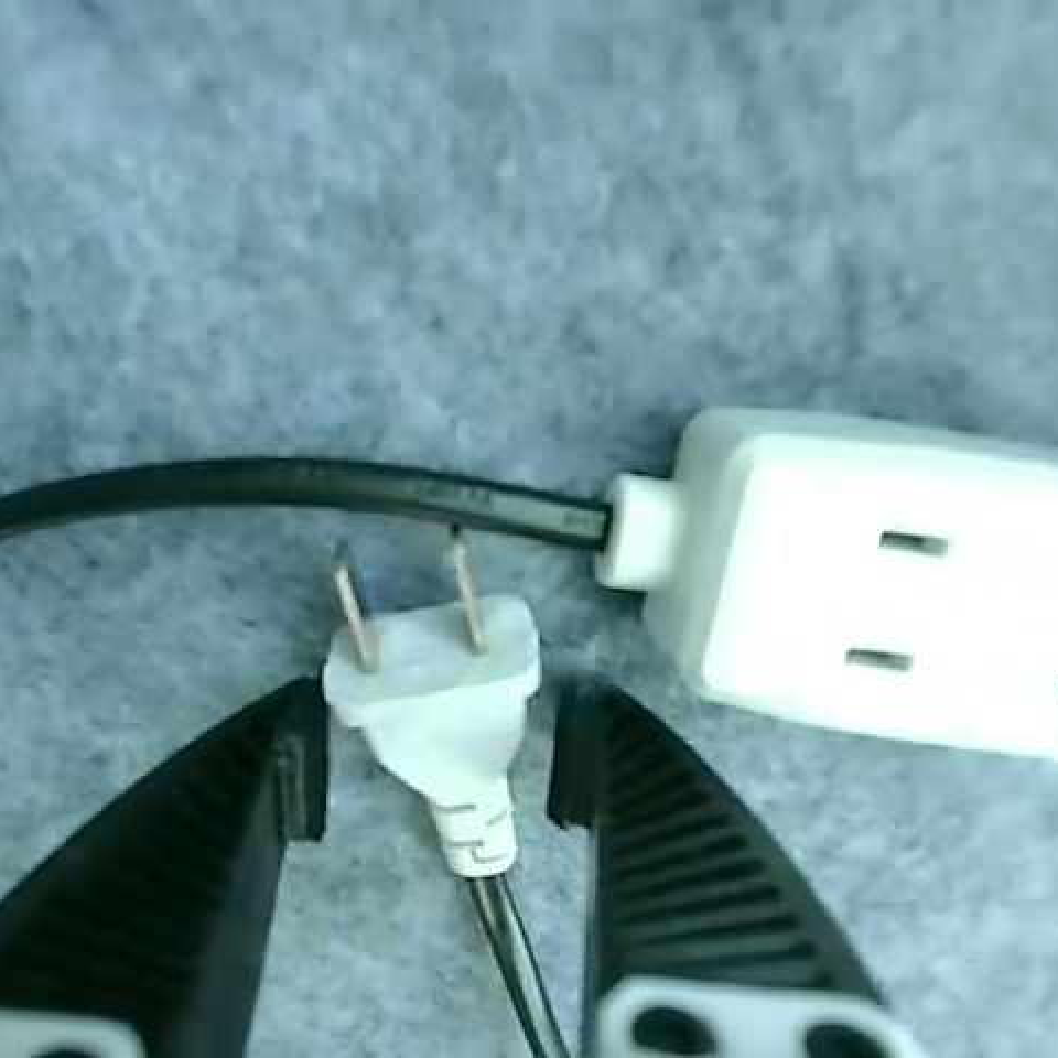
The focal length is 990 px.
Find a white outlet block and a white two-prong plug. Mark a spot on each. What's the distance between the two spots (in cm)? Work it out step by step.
White outlet block: at (880, 583), depth ≈ 9.4 cm
White two-prong plug: at (428, 686), depth ≈ 10.6 cm
Offset across the image ≈ 4.4 cm
Depth offset = 10.6 - 9.4 = 1.2 cm
Total distance = sqrt(offset across the image^2 + depth offset^2) = sqrt(4.4^2 + 1.2^2) = 4.6 cm
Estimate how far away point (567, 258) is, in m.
0.10
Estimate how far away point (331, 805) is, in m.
0.13
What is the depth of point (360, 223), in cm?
10.0
